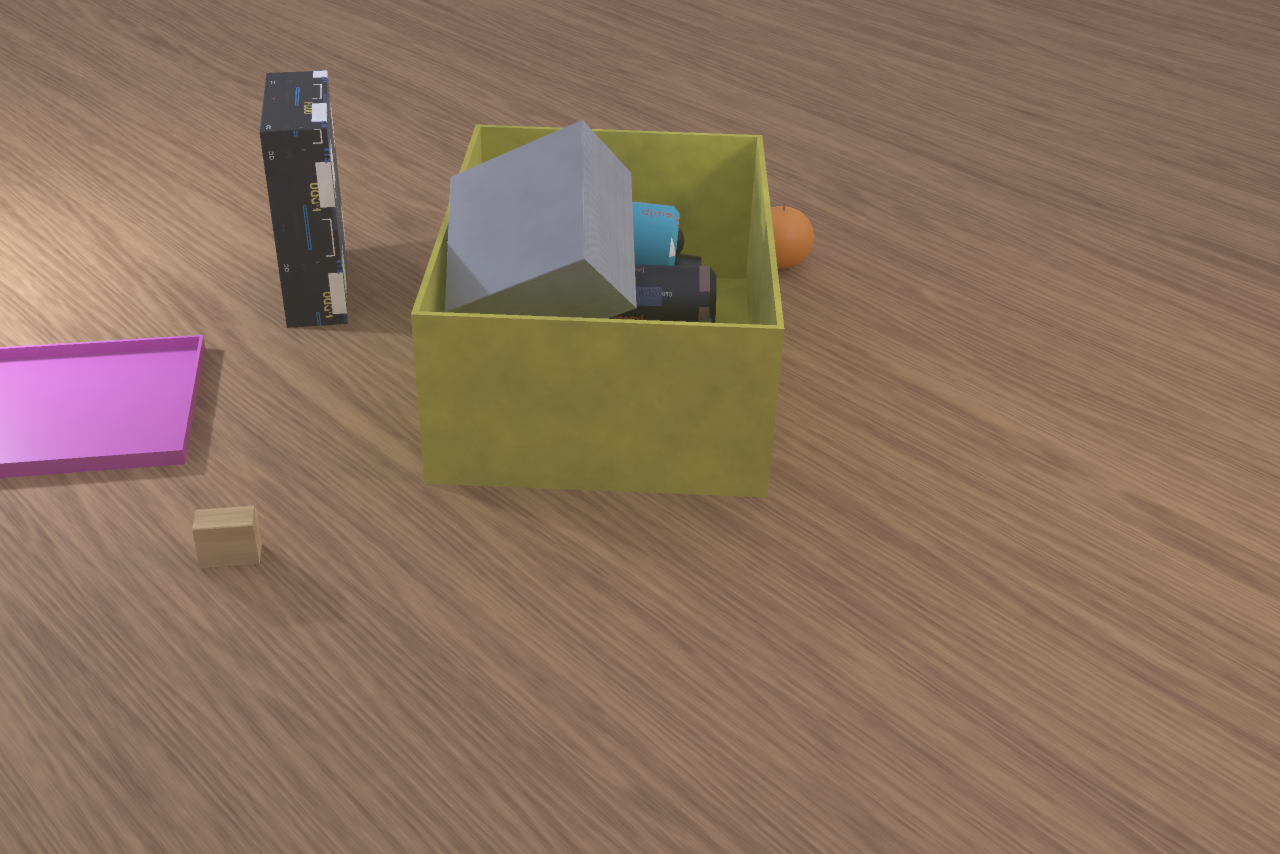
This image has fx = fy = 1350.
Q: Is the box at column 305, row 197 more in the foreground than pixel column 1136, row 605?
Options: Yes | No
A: No
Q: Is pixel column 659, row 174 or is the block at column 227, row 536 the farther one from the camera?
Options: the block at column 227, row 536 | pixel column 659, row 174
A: pixel column 659, row 174
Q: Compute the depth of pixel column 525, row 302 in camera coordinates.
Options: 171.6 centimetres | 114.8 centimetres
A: 114.8 centimetres
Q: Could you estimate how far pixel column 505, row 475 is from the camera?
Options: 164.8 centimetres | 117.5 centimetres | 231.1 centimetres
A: 117.5 centimetres
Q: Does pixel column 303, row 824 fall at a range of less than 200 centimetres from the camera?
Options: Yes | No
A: Yes
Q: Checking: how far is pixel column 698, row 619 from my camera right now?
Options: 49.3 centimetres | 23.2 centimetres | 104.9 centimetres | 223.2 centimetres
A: 104.9 centimetres
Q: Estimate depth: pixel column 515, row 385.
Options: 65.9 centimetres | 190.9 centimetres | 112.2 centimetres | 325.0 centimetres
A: 112.2 centimetres
